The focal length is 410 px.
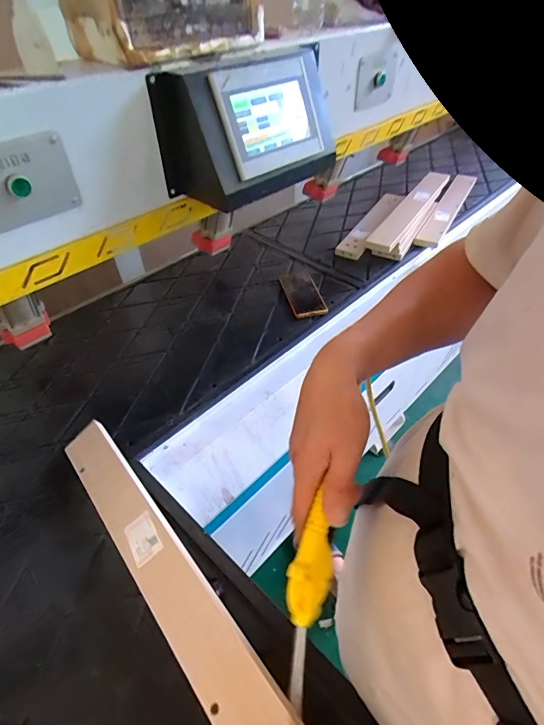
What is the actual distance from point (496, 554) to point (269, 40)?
0.839m

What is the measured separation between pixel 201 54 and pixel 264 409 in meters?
0.592

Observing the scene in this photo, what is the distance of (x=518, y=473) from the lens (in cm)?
23.2

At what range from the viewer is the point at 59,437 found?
69.8cm

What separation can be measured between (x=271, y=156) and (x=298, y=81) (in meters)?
0.141

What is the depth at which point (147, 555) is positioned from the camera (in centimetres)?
50.9

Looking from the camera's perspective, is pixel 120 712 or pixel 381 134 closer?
pixel 120 712

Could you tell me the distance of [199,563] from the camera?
1.746 ft

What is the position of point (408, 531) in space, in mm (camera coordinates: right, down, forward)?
(106, 130, 316)

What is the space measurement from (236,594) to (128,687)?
5.82 inches

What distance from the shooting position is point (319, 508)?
13.75 inches

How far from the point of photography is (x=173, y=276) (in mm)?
1056

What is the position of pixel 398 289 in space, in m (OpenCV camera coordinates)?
(0.133, -0.077, 0.431)

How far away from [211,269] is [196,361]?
0.358 m

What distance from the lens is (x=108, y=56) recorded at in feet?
1.886

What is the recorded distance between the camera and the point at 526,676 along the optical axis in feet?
0.718

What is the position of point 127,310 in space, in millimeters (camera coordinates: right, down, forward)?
(-339, -122, 959)

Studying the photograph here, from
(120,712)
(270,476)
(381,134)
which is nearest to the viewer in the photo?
(120,712)

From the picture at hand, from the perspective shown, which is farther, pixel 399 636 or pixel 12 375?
pixel 12 375

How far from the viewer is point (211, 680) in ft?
1.371

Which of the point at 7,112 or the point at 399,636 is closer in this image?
the point at 399,636

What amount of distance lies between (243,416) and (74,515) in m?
0.316

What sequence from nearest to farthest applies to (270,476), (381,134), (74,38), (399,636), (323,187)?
(399,636) → (74,38) → (270,476) → (381,134) → (323,187)
